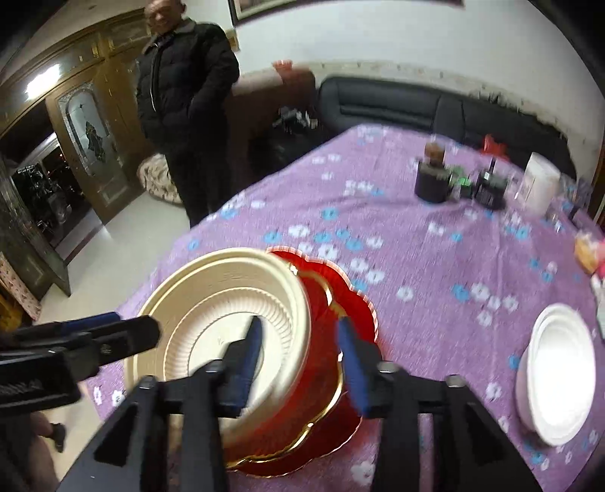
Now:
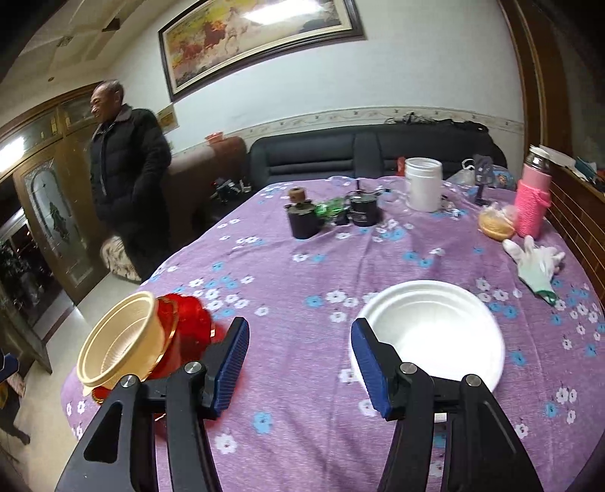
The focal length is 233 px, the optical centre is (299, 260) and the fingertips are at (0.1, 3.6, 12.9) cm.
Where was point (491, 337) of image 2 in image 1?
out of view
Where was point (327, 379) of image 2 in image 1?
[478, 394]
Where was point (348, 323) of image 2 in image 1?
[494, 329]
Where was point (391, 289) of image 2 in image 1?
[548, 310]
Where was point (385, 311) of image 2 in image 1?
[543, 333]
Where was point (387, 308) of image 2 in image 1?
[544, 329]
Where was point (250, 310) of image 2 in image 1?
[389, 288]
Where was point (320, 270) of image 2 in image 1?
[459, 252]
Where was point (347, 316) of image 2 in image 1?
[492, 320]
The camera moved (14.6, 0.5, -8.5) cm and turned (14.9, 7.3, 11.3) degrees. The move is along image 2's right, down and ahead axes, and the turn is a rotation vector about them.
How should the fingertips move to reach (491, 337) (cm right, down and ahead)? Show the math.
Same point in image 1: out of view, so can't triangulate
Depth ≈ 14.9 cm
Right of the camera ≈ 17.7 cm
Down from the camera ≈ 7.0 cm
Offset = (right, down, depth) - fingertips = (17.7, 7.0, 14.9) - (0.1, 3.6, 12.9) = (17.6, 3.4, 2.0) cm
Would closing now pinch that exact spot? no
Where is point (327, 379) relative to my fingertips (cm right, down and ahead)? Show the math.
Same point in image 1: (478, 394)
Lens distortion: too large to triangulate
Depth ≈ 21.6 cm
Right of the camera ≈ 2.9 cm
Down from the camera ≈ 12.2 cm
Offset = (right, down, depth) - fingertips = (2.9, 12.2, 21.6) - (0.1, 3.6, 12.9) = (2.8, 8.6, 8.7) cm
Would closing now pinch that exact spot? no
